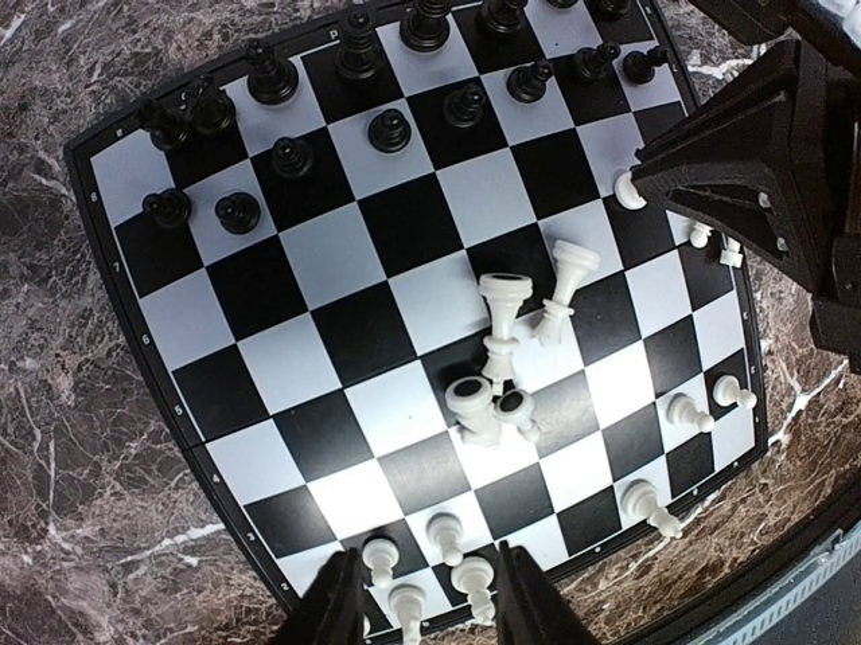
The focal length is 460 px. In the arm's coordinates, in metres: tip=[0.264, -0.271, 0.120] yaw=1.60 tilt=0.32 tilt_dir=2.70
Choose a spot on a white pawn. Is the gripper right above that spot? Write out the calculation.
White pawn: at (474, 574)
Spot straight below the gripper: (393, 431)
Error right in the picture ~ 0.032 m
Error up in the picture ~ -0.071 m
Picture right, in the arm's axes = (cos(yaw), sin(yaw)) = (cos(1.60), sin(1.60)) = (-0.029, 1.000)
Picture up, in the arm's axes = (-sin(yaw), cos(yaw)) = (-1.000, -0.029)
Move = error right * picture right + error up * picture up = 0.032 * (-0.029, 1.000) + (-0.071) * (-1.000, -0.029) = (0.070, 0.034) m
New position = tip + move = (0.264, -0.271) + (0.070, 0.034) = (0.334, -0.237) m
Distance to move = sqrt(0.070**2 + 0.034**2) = 0.078 m
Lined up (within 0.02 m)? 0.078 >= 0.02, so no
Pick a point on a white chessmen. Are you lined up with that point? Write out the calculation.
White chessmen: at (575, 261)
Spot straight below the gripper: (393, 431)
Error right in the picture ~ 0.067 m
Error up in the picture ~ 0.066 m
Picture right, in the arm's axes = (cos(yaw), sin(yaw)) = (cos(1.60), sin(1.60)) = (-0.029, 1.000)
Picture up, in the arm's axes = (-sin(yaw), cos(yaw)) = (-1.000, -0.029)
Move = error right * picture right + error up * picture up = 0.067 * (-0.029, 1.000) + 0.066 * (-1.000, -0.029) = (-0.068, 0.065) m
New position = tip + move = (0.264, -0.271) + (-0.068, 0.065) = (0.196, -0.206) m
Distance to move = sqrt((-0.068)**2 + 0.065**2) = 0.094 m
Lined up (within 0.02 m)? 0.094 >= 0.02, so no
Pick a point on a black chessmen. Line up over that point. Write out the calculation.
Black chessmen: at (273, 79)
Spot straight below the gripper: (393, 431)
Error right in the picture ~ -0.041 m
Error up in the picture ~ 0.134 m
Picture right, in the arm's axes = (cos(yaw), sin(yaw)) = (cos(1.60), sin(1.60)) = (-0.029, 1.000)
Picture up, in the arm's axes = (-sin(yaw), cos(yaw)) = (-1.000, -0.029)
Move = error right * picture right + error up * picture up = -0.041 * (-0.029, 1.000) + 0.134 * (-1.000, -0.029) = (-0.133, -0.045) m
New position = tip + move = (0.264, -0.271) + (-0.133, -0.045) = (0.131, -0.316) m
Distance to move = sqrt((-0.133)**2 + (-0.045)**2) = 0.140 m
Lined up to begin with (within 0.02 m)? 0.140 >= 0.02, so no
